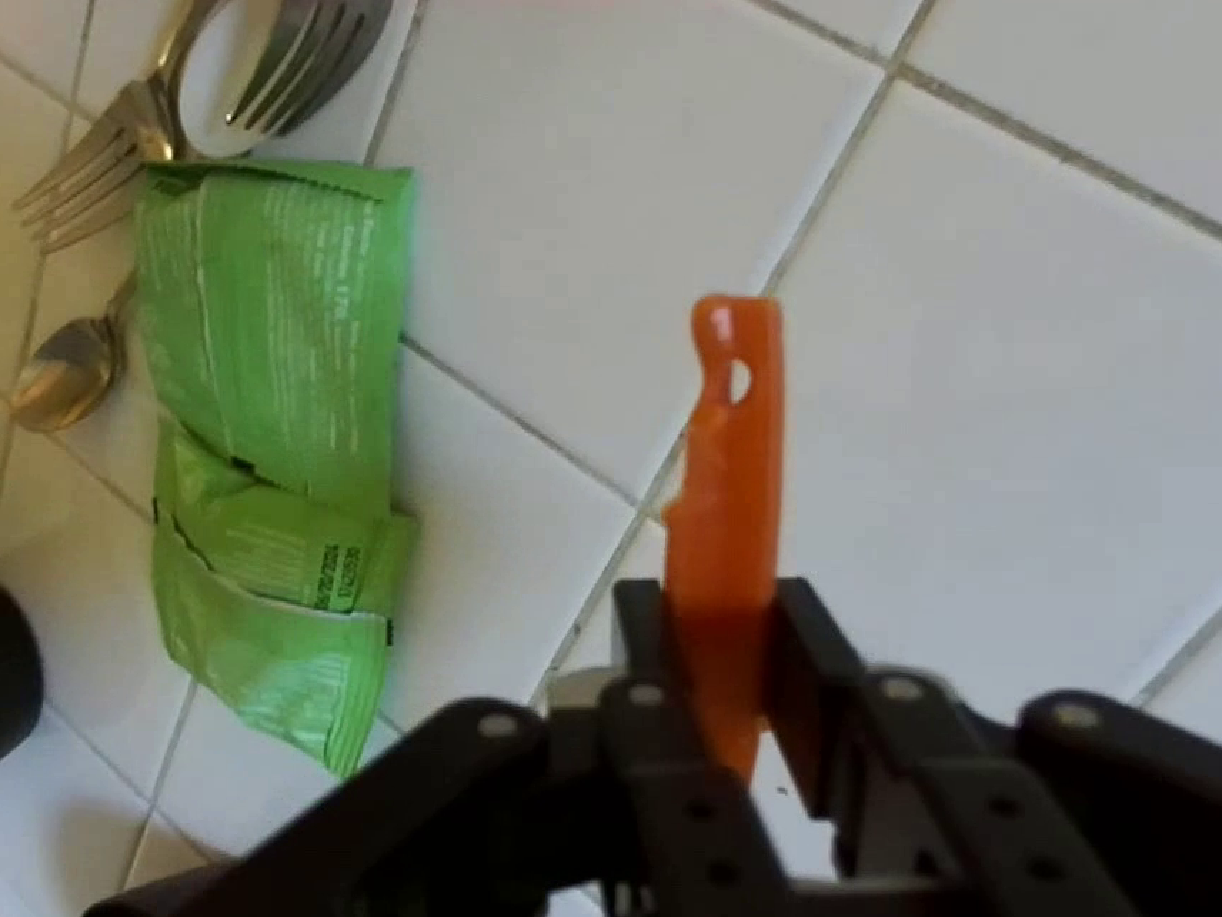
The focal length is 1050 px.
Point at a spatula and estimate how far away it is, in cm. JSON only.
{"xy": [730, 516], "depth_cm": 15.7}
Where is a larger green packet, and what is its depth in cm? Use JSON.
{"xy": [274, 313], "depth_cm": 28.8}
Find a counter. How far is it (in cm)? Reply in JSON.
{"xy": [1037, 359], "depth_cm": 21.3}
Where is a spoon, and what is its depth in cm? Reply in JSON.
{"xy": [66, 376], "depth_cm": 35.5}
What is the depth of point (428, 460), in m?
0.300
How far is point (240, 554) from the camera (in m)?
0.311
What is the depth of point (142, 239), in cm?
29.3
